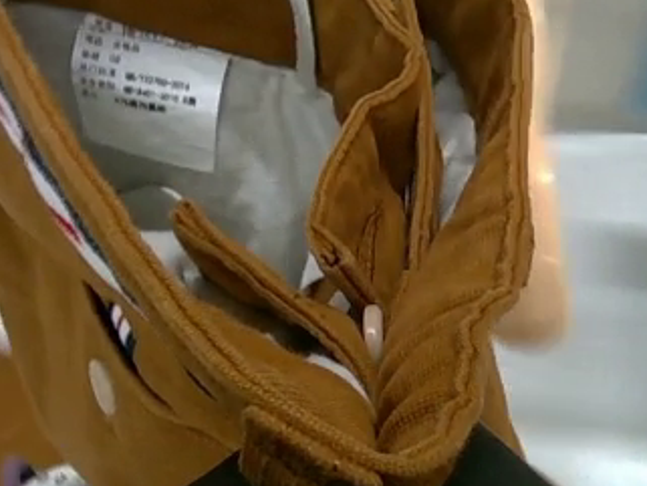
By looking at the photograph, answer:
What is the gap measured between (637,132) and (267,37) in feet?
2.00

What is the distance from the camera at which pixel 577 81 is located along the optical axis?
2.319ft

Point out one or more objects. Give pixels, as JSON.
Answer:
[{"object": "bunched waistband", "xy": [436, 234]}]

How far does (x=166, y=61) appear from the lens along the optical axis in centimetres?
18.5

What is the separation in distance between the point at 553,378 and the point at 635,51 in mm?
295

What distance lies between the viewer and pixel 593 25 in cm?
65.7

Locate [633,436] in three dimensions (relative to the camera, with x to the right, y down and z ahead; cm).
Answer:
(21.8, 13.7, 53.7)

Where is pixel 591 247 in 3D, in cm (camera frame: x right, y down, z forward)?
(22.3, 0.3, 64.4)

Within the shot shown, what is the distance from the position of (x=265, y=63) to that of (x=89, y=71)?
0.04m

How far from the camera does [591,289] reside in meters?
0.62

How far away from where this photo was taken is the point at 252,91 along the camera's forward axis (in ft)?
0.61

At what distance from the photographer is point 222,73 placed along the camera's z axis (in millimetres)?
184

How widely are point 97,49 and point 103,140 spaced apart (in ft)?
0.07

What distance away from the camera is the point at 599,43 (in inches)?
26.33

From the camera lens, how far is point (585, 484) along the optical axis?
526 millimetres
